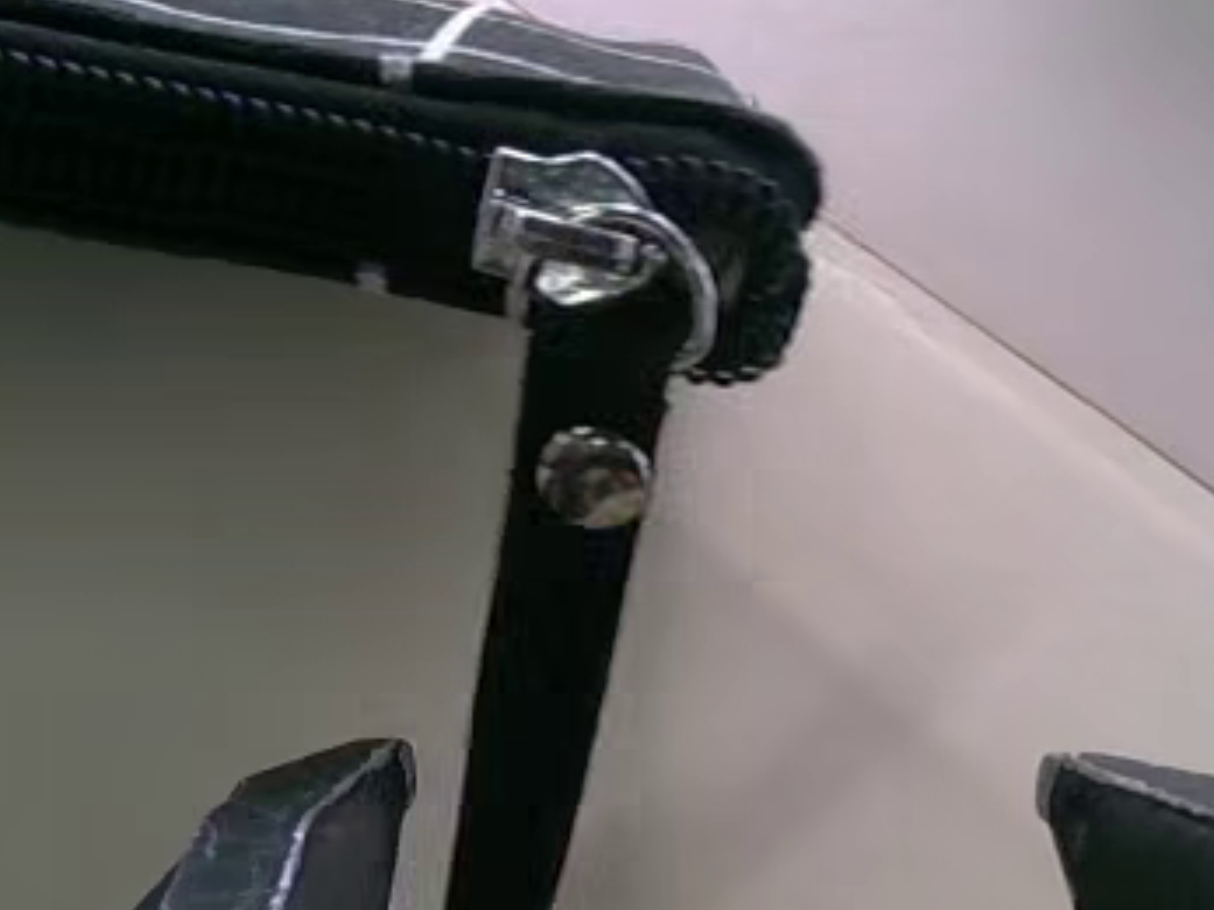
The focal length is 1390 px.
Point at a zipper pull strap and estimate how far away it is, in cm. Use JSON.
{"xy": [575, 232], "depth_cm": 8.9}
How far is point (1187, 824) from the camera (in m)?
0.082
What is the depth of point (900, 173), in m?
0.173
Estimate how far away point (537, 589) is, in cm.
9.6
